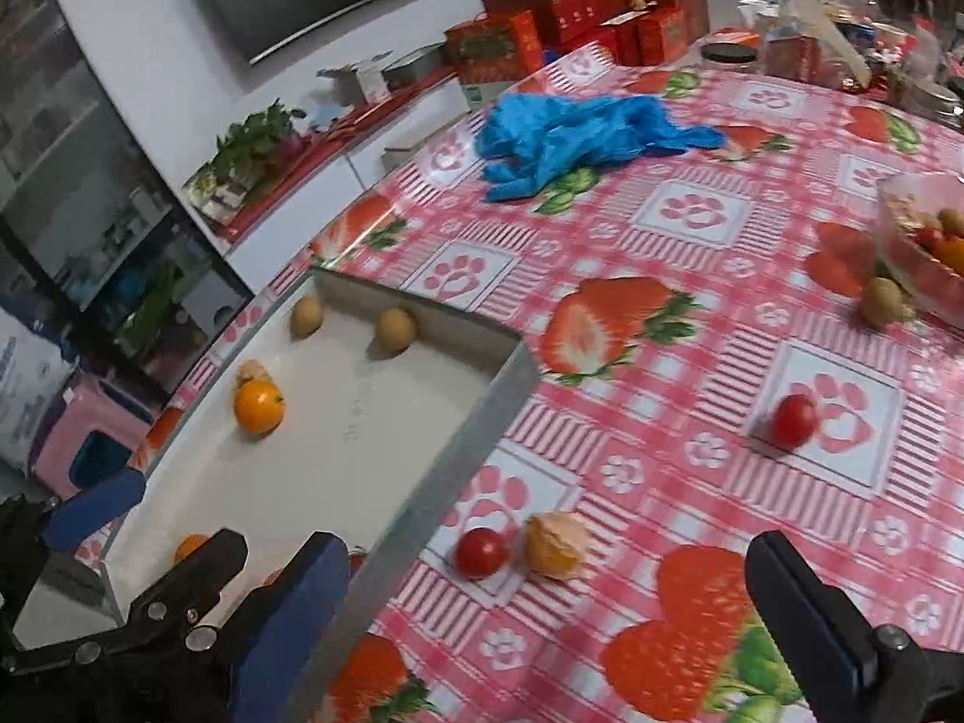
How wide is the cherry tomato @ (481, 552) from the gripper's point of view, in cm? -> About 2.6 centimetres
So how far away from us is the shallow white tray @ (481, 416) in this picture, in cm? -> About 21.4 centimetres
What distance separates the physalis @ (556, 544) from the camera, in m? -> About 0.177 metres
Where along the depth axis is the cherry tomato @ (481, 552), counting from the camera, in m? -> About 0.189 metres
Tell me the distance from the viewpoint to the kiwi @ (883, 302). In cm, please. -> About 20.3 centimetres
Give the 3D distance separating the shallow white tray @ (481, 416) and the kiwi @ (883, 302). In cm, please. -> About 22.0 centimetres
